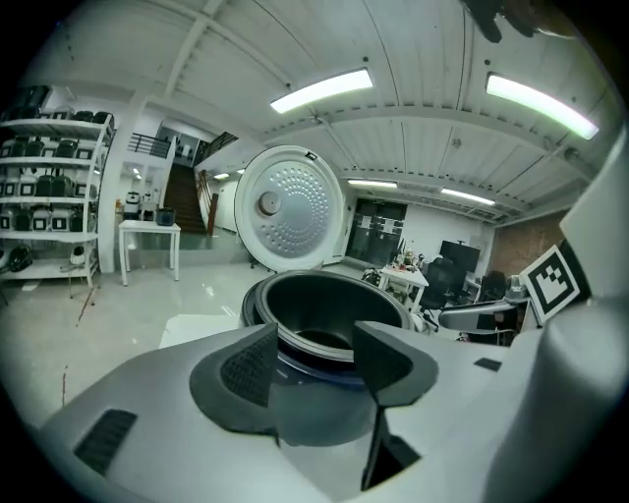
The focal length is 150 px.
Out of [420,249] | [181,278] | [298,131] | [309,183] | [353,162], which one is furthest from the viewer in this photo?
[420,249]

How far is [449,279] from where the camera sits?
6.165 ft

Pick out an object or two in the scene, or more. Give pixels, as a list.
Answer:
- pot [329,308]

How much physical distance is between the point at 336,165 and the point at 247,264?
335.0 centimetres

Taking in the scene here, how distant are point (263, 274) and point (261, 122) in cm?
297.9

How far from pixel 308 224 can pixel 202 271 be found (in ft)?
8.996

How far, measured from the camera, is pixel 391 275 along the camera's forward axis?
5.727 feet

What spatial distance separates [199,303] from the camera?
57.25 inches

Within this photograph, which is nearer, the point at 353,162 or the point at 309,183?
the point at 309,183

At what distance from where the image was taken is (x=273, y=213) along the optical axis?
27.0cm

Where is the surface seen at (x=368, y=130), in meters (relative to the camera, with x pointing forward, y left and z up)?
(2.017, -0.868, 2.038)

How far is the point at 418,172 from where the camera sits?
280.1cm

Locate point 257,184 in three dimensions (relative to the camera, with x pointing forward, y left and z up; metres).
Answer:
(0.239, 0.105, 0.118)

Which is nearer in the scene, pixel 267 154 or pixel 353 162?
pixel 267 154

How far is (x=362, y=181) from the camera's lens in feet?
10.932

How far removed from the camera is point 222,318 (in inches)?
15.72

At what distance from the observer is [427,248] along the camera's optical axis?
12.951 feet

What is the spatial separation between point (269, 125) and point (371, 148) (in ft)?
6.727
